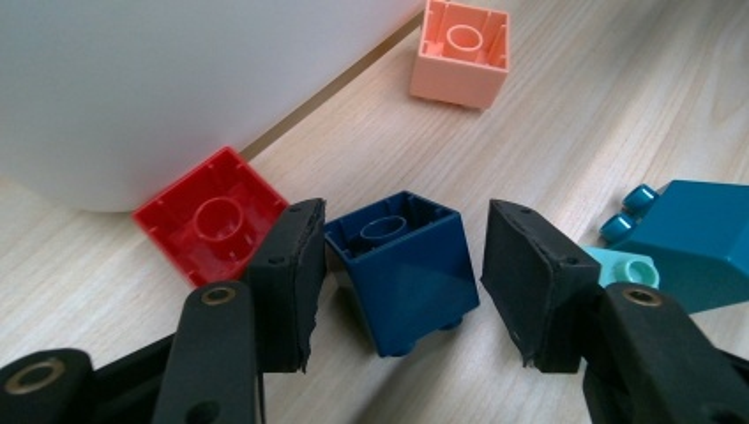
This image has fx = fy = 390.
the dark blue block at <398, 260> broader than 2 inches
No.

Estimate depth: the dark blue block at <398, 260>. In inches, please. No need to be exact.
3 inches.

